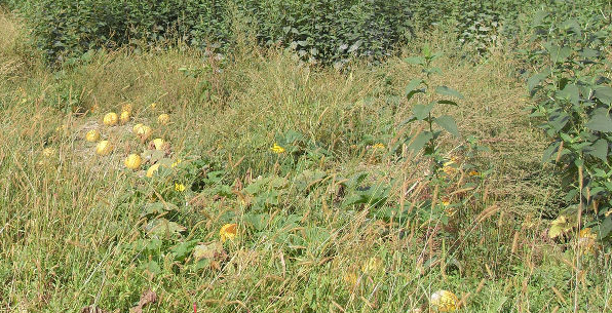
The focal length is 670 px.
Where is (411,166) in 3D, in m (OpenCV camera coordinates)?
(0.51, 0.05, 3.18)

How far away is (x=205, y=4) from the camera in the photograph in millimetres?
6550

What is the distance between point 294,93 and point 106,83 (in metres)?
1.95

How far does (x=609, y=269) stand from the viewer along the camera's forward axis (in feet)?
8.52

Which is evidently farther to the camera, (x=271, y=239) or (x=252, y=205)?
(x=252, y=205)

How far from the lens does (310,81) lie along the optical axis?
5053mm

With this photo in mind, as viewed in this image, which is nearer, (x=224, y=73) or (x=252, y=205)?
(x=252, y=205)

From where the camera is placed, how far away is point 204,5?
255 inches

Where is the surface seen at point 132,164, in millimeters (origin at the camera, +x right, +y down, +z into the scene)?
(-935, 43, 3680)

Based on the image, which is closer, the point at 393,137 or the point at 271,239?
the point at 271,239

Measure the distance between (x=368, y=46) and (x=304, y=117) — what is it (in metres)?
1.91

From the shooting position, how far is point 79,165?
3.24 meters

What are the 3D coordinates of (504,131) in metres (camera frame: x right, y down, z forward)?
(1.02, -0.13, 3.38)

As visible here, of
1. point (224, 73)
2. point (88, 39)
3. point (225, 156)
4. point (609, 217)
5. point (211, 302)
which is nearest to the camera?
point (211, 302)

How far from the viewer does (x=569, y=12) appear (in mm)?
4955

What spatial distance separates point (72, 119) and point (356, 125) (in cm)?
180

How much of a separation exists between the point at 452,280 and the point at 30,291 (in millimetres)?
1532

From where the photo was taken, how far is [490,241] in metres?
2.93

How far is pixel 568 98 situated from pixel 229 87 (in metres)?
3.31

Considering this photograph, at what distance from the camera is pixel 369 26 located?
606cm

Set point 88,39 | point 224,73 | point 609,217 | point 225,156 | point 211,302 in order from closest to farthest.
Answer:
point 211,302 < point 609,217 < point 225,156 < point 224,73 < point 88,39

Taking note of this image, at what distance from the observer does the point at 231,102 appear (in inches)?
193

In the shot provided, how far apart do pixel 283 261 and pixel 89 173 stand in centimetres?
131
